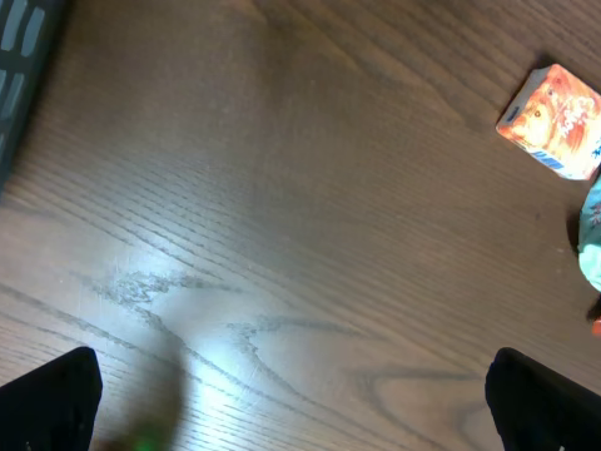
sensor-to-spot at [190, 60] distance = 0.277 m
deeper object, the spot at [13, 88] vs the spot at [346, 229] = The spot at [346, 229]
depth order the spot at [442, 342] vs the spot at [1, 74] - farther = The spot at [442, 342]
